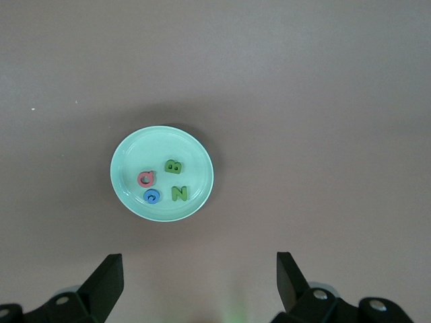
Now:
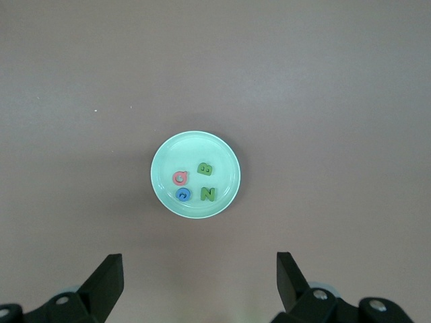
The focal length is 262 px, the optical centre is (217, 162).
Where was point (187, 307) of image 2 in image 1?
[171, 307]
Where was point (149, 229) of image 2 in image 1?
[119, 235]
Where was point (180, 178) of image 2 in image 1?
[146, 179]
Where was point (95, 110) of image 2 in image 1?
[33, 109]
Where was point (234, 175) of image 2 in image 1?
[206, 171]
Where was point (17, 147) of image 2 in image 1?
out of view
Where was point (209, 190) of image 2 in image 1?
[180, 189]
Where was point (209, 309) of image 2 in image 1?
[194, 306]
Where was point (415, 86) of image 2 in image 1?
[404, 54]
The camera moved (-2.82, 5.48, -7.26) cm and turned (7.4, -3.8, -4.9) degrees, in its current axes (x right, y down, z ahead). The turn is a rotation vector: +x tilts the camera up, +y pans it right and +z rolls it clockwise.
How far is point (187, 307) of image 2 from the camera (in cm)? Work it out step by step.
Same point in image 1: (171, 307)
Lens distortion: small
Without the rotation = (171, 307) rotated by (-7.4, 3.8, 4.9) degrees = (171, 349)
Disparity in y = 349 - 307 = 42 px
Pixels from centre = 349 - 162 = 187 px
Depth = (focal length * move down - pixels from centre * move ahead) / disparity = (262 * 5.48 - 187 * (-7.26)) / 42 = (1435.76 - (-1357.62)) / 42 = 2793.38 / 42 = 66.5 cm
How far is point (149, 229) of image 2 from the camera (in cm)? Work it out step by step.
Same point in image 1: (119, 235)
Lens distortion: small
Without the rotation = (119, 235) rotated by (-7.4, 3.8, 4.9) degrees = (127, 263)
Disparity in y = 263 - 229 = 34 px
Pixels from centre = 263 - 162 = 101 px
Depth = (focal length * move down - pixels from centre * move ahead) / disparity = (262 * 5.48 - 101 * (-7.26)) / 34 = (1435.76 - (-733.26)) / 34 = 2169.02 / 34 = 63.8 cm
